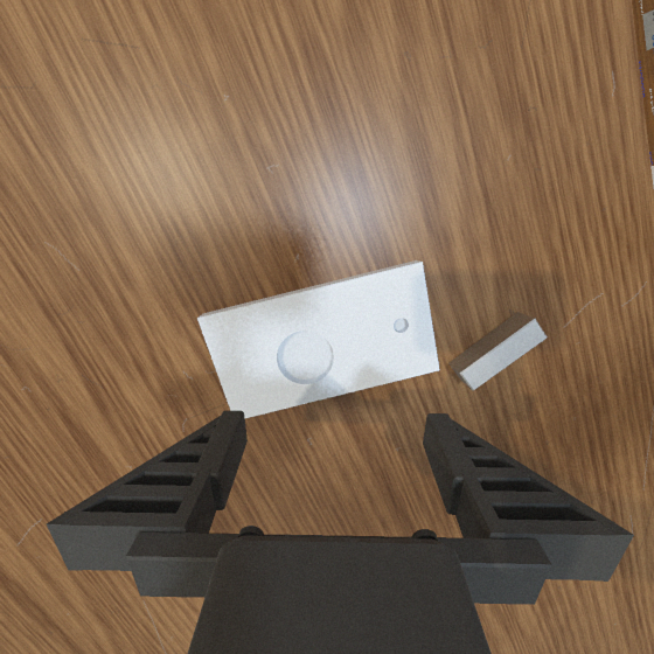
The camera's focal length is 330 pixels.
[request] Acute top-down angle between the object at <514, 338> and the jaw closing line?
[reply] 39°
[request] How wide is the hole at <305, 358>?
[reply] 3 cm
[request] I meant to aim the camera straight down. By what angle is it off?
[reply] 16°
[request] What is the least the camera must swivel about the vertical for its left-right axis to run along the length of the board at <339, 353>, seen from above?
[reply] 14°
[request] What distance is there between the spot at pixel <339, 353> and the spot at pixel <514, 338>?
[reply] 10 cm
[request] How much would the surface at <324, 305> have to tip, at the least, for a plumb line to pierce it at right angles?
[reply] 0°
